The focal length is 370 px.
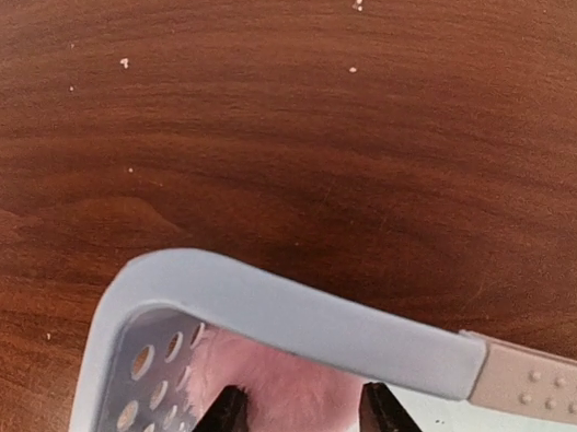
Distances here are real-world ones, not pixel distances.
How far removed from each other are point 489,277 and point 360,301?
5.3 cm

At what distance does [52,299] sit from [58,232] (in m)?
0.032

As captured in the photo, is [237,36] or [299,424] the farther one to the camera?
[237,36]

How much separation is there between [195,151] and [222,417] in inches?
4.09

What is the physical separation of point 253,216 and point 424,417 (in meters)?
0.105

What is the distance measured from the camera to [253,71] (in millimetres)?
148

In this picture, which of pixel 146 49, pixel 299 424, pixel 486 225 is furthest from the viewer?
pixel 146 49

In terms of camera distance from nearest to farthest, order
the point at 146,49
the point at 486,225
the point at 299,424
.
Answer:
1. the point at 299,424
2. the point at 486,225
3. the point at 146,49

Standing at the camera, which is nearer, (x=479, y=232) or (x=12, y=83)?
(x=479, y=232)

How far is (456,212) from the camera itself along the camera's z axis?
0.134 metres

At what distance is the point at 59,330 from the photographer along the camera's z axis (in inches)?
5.77

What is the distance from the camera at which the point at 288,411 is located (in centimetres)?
9.5

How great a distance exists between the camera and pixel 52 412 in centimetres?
14.3

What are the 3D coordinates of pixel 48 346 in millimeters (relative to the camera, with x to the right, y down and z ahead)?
(-116, 63, 146)

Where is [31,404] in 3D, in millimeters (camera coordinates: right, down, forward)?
(-135, 99, 145)

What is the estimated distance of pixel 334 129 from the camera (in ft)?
0.466

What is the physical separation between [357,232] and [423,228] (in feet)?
0.084

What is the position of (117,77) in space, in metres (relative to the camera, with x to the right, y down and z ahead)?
(-0.081, -0.065, 0.155)

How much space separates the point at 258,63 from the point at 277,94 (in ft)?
0.056

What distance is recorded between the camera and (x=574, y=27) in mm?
135

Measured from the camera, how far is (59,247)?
0.491 feet

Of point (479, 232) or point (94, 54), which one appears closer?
point (479, 232)

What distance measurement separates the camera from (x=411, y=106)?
0.459ft
